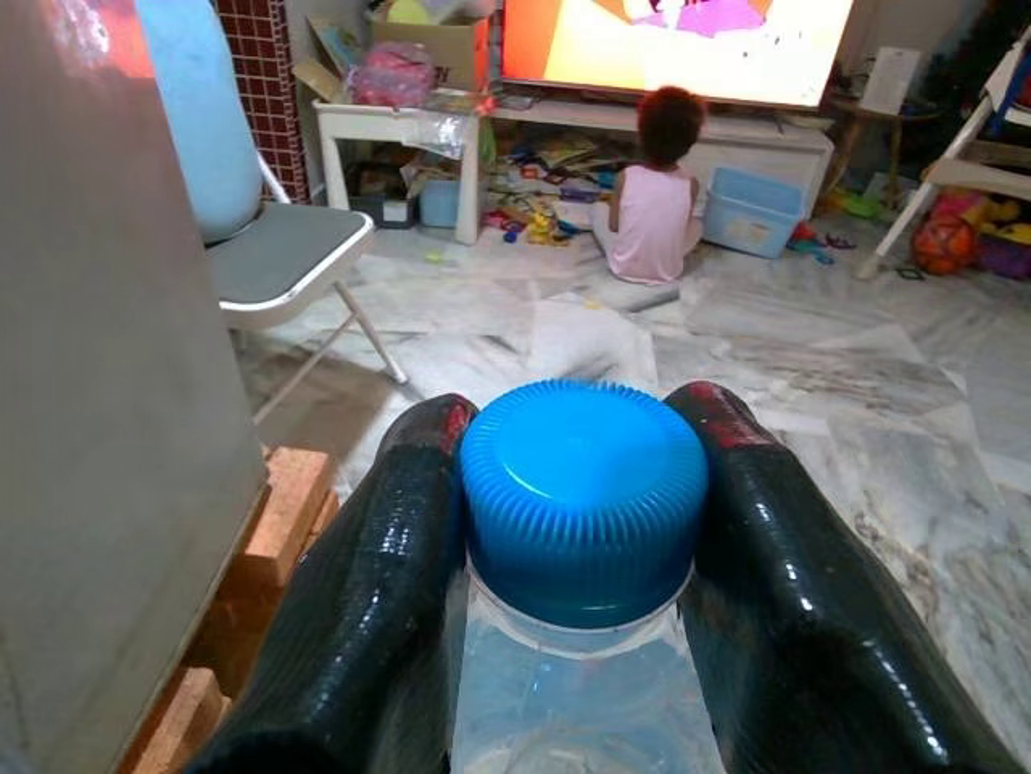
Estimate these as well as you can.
The blue cap less wide than 3.9 cm? Answer yes or no.
yes

Pick the nearer of the blue cap and the grey chair seat at column 252, row 270.
the blue cap

Find the real distance, not the image one, between the grey chair seat at column 252, row 270 and the blue cap at column 585, row 476.
107.4 cm

